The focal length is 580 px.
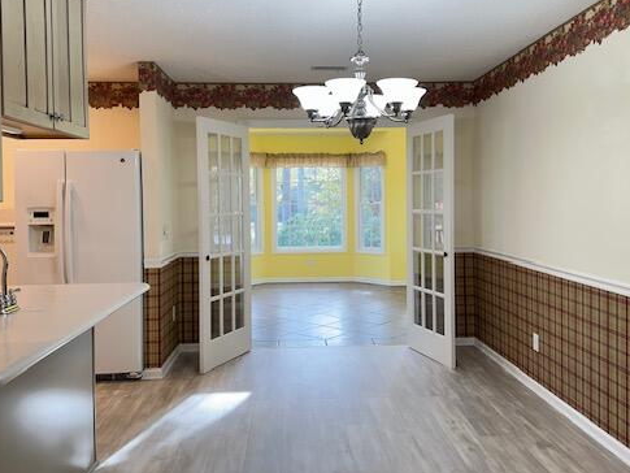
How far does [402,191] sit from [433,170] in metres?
3.83

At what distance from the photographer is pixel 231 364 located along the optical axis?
15.7 feet

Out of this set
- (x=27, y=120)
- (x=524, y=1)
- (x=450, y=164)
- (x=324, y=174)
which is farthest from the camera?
(x=324, y=174)

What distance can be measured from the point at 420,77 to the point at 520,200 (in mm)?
1488

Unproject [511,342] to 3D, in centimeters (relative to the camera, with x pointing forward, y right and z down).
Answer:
(445, 150, 81)

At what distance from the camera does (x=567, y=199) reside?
3487 millimetres

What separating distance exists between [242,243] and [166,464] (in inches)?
91.5

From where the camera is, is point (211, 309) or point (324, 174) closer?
point (211, 309)

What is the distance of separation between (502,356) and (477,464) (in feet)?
5.97

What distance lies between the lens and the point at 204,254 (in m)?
4.51

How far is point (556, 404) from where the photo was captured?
3.67 meters

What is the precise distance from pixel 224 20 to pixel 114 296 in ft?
5.45

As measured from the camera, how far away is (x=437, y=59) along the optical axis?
4298 millimetres

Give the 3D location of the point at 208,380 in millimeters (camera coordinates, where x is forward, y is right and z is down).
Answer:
(4382, -798, 1073)

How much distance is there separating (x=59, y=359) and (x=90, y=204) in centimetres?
194

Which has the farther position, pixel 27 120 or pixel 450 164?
pixel 450 164

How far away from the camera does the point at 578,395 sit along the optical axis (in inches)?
134

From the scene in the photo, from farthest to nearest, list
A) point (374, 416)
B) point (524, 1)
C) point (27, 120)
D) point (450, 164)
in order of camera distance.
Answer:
point (450, 164) → point (374, 416) → point (524, 1) → point (27, 120)

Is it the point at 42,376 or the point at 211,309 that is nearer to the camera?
the point at 42,376

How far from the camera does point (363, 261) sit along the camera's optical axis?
9.19m

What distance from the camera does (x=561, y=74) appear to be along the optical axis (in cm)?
350

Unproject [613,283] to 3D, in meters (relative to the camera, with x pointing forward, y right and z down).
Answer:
(3.01, 1.55, 0.25)

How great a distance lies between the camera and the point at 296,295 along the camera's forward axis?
26.6ft
